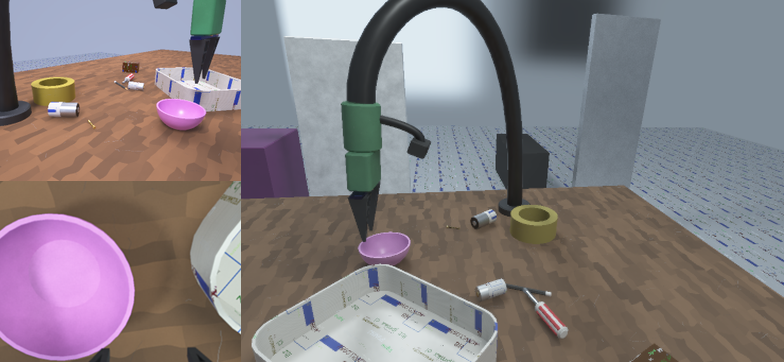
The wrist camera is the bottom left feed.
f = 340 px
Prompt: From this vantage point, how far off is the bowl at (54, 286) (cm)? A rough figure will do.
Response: 25 cm.

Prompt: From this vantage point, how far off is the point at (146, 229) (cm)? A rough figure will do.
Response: 24 cm.

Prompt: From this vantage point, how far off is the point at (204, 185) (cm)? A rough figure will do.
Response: 23 cm.

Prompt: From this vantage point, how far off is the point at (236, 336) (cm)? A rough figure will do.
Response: 27 cm.

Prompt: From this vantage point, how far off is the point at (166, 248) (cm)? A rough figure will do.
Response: 24 cm.

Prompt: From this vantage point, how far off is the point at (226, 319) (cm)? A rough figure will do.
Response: 20 cm.

